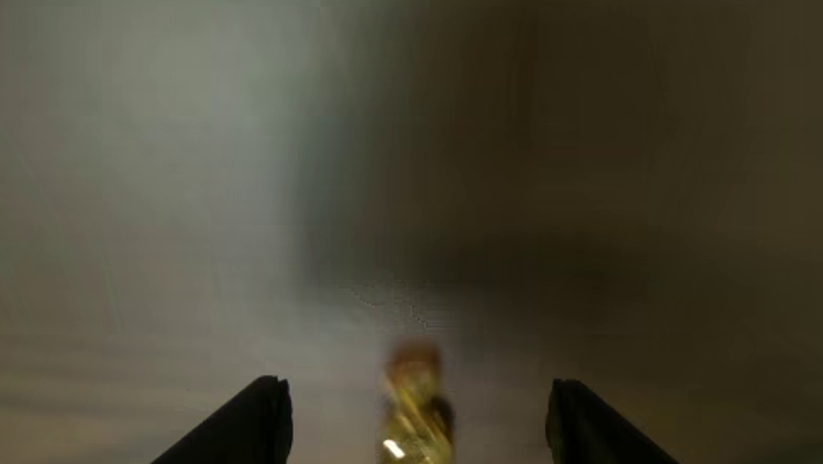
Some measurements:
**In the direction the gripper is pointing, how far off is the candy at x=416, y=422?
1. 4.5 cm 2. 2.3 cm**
1

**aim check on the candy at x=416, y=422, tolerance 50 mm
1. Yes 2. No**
2

